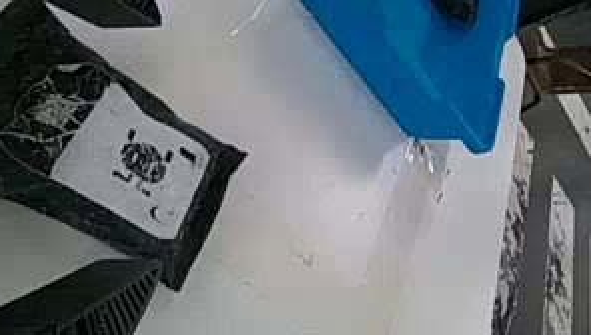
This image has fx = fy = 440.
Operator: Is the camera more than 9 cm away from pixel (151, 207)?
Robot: yes
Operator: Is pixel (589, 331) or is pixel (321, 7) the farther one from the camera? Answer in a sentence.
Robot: Looking at pixel (589, 331) and pixel (321, 7), the one further back is pixel (589, 331).
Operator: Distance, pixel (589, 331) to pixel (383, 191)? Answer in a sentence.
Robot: Measured in 3D, the distance from pixel (589, 331) to pixel (383, 191) is 326 cm.
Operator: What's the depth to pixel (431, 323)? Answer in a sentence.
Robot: From where the picture was taken, pixel (431, 323) is about 40 cm away.
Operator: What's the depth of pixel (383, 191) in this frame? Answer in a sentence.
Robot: Pixel (383, 191) sits 39 cm from the camera.
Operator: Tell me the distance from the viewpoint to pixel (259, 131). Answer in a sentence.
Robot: The depth at pixel (259, 131) is 31 cm.
